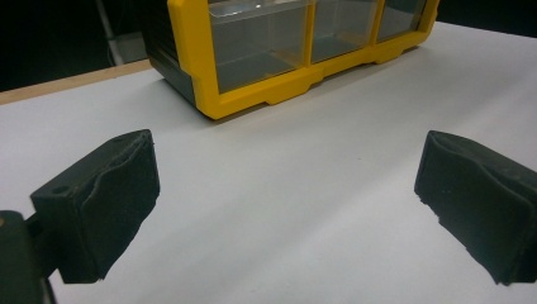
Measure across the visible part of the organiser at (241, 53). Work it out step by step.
True size ~ 32.9 cm
Edges: (150, 59), (393, 59)
Apparent size = 393 - 150 = 243 px
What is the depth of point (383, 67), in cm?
38.2
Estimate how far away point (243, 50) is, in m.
0.26
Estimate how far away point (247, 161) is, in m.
0.23
